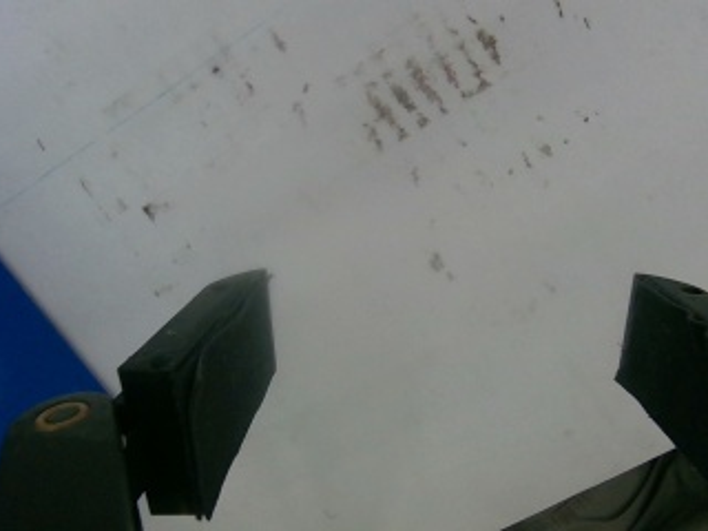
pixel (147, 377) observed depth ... 6.7 centimetres
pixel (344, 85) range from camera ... 22.3 centimetres
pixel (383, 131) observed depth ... 22.7 centimetres
